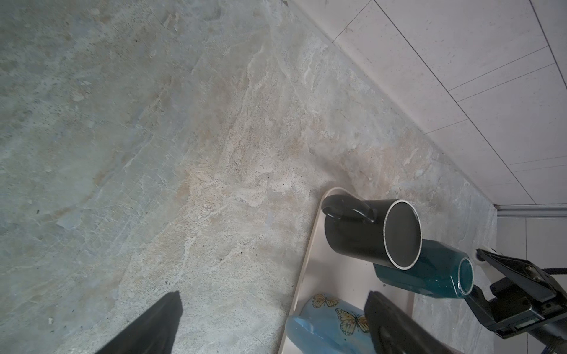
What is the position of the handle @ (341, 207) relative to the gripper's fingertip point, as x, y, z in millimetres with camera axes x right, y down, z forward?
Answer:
85, -28, 153
